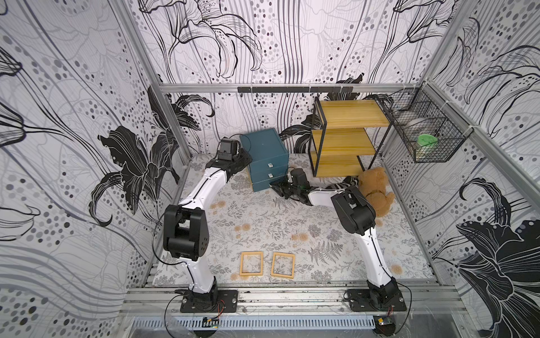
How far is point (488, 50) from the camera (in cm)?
66.4
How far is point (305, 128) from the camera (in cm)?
113.8
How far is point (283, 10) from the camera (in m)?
0.737
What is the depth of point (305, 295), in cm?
76.8
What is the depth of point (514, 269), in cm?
59.4
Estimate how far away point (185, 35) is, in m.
0.789
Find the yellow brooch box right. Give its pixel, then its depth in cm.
(283, 264), 84.0 cm
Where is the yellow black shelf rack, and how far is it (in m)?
(346, 137), 1.082 m
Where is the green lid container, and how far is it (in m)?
(423, 139), 0.809 m
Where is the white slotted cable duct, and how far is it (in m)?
(139, 323), 0.720 m
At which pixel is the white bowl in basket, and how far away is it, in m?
(413, 121), 0.835 m
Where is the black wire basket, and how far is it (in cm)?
(427, 125), 80.2 cm
